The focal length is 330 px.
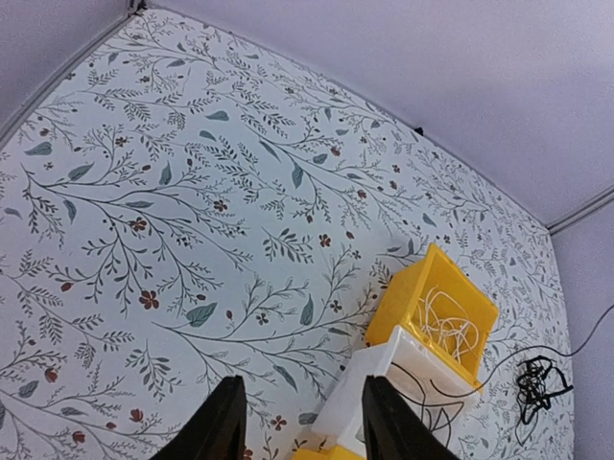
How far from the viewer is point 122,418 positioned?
0.210 m

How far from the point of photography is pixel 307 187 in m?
0.410

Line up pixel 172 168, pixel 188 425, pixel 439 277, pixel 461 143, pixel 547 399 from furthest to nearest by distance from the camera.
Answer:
pixel 461 143, pixel 547 399, pixel 439 277, pixel 172 168, pixel 188 425

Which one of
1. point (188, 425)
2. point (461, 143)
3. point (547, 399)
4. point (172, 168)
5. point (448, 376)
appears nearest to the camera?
point (188, 425)

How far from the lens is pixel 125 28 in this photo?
0.398 meters

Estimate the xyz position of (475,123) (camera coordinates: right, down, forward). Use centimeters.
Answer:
(35.5, -21.2, 59.3)

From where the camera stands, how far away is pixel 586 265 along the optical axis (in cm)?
65.6

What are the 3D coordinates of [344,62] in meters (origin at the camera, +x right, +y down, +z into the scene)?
(0.075, -0.298, 0.546)

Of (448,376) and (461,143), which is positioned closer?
(448,376)

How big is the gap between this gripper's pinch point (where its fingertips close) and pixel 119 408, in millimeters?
219

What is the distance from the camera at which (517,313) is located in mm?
511

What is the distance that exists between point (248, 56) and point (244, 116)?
151 mm

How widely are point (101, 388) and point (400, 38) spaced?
2.066 feet

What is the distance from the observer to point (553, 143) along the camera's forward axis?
57.5 cm

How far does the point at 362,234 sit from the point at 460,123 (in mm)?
383

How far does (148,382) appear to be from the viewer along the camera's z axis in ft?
0.769

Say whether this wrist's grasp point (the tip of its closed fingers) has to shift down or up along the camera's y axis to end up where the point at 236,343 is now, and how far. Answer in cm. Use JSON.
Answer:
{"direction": "down", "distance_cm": 5.8}

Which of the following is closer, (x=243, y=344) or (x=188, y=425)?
(x=188, y=425)

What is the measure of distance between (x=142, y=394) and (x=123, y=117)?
30.1 centimetres

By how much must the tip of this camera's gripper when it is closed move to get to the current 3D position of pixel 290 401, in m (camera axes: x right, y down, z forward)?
(-0.014, 0.116, 0.188)

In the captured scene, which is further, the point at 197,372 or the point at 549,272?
the point at 549,272

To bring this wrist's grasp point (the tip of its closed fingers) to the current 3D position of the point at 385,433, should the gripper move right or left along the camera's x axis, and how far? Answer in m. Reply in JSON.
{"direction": "right", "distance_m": 0.020}

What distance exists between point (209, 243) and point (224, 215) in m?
0.038

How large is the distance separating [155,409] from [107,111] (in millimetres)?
327

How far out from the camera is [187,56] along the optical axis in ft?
1.396

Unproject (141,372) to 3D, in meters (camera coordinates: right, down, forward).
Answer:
(-0.138, 0.125, 0.236)

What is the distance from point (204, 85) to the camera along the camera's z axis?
413 mm
